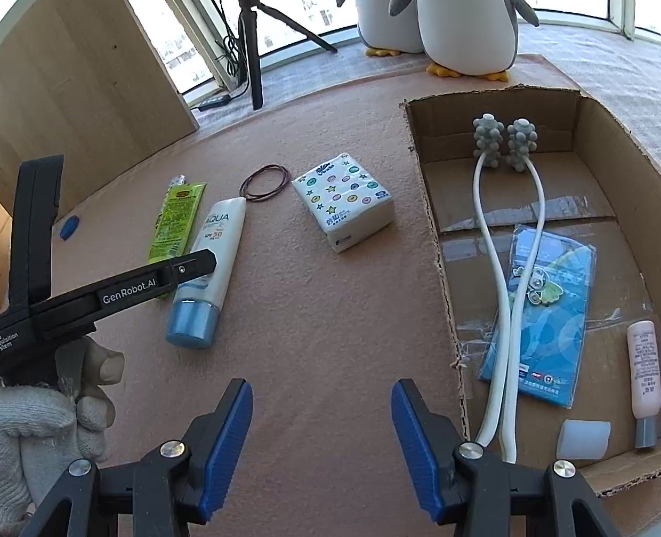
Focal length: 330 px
| depth margin pixel <255, 80> over pixel <300, 289> (m) | 0.18 |
| nearer the camera, pixel <196, 534> or pixel <289, 204> | pixel <196, 534> |
| larger camera distance pixel <263, 138> or pixel <521, 275> | pixel <263, 138> |
